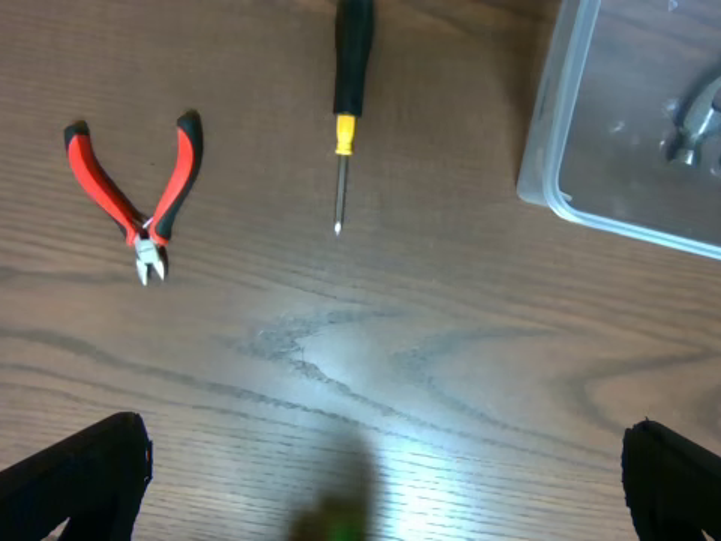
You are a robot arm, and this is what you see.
**Which side of the photo is the container at (640, 50) on, right or left?**
Right.

**Is the gripper's left side, from the camera's view, the side facing the hammer at (706, 120)?**
No.

**If I tell you to grab whichever is farther right in the image, which do you take, the hammer at (706, 120) or the black-and-yellow screwdriver at (352, 51)?**
The hammer.

